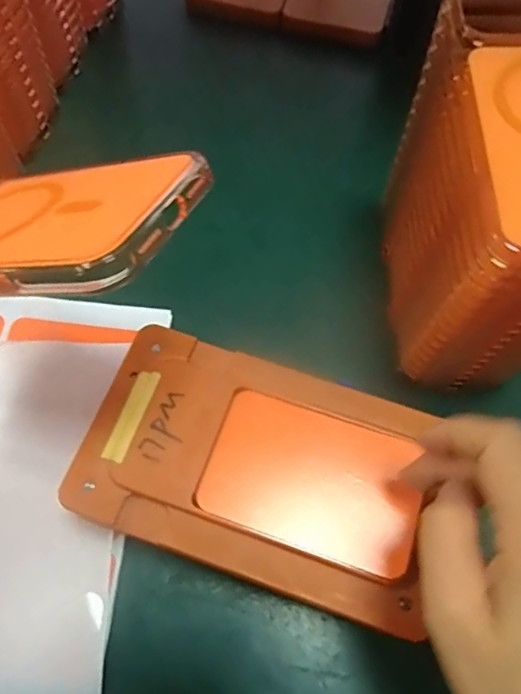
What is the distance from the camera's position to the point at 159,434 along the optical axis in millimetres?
295

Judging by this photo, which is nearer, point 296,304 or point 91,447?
point 91,447

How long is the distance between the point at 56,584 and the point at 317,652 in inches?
6.25

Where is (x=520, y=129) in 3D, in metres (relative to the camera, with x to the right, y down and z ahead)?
(0.115, -0.097, 0.244)

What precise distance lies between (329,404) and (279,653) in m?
0.148

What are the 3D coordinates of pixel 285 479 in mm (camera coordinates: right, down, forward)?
(13, 70, 291)

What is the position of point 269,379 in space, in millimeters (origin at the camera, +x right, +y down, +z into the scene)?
(5, 19, 315)

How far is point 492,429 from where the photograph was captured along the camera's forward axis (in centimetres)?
20.7

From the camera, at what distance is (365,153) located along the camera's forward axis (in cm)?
54.1

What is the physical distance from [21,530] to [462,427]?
27.5 centimetres

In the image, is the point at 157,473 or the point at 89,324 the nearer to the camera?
the point at 157,473

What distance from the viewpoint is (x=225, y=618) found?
12.82 inches

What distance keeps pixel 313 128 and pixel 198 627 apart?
456mm

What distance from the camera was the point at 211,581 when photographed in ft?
1.081

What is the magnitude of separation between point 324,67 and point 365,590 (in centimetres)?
47.8

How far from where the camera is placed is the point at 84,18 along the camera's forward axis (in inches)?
20.20

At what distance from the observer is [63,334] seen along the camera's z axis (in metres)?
0.395

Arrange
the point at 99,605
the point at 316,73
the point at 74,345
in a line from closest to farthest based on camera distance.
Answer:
the point at 99,605
the point at 74,345
the point at 316,73

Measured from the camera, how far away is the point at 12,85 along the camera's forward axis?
41.5 centimetres

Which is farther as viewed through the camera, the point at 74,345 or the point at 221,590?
the point at 74,345

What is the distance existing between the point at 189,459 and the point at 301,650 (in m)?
0.134

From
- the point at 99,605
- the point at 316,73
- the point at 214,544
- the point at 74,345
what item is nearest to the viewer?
the point at 214,544

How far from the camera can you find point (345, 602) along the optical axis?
0.884 feet
